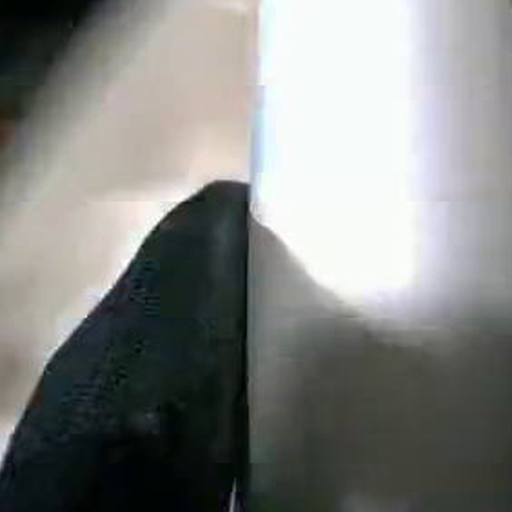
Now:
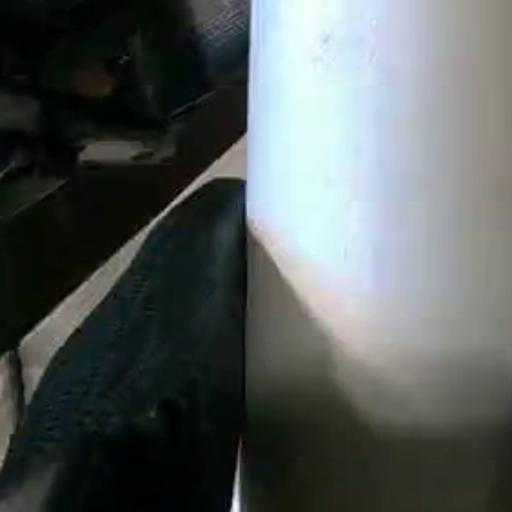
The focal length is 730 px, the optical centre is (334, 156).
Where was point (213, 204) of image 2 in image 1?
on the gripper
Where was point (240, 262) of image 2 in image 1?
on the gripper
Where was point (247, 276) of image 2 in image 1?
on the gripper
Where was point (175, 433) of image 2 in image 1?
on the gripper
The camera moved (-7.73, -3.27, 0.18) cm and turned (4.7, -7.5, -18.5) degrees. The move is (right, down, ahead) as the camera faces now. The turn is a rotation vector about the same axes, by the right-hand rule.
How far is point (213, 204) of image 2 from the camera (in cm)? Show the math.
In image 1: it moves with the camera, so can't triangulate
Depth by eye ≈ 9.3 cm
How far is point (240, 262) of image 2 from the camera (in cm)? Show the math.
In image 1: it moves with the camera, so can't triangulate
Depth by eye ≈ 8.7 cm
